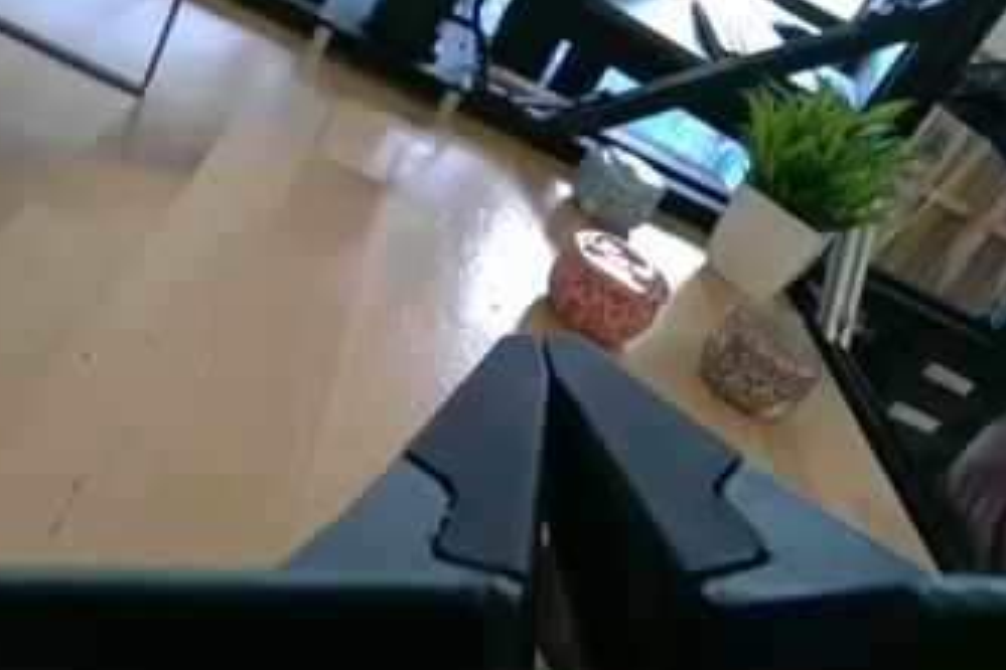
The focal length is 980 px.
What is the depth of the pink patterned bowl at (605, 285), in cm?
53.7
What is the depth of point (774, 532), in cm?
6.3
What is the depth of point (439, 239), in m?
0.560
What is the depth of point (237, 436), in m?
0.348
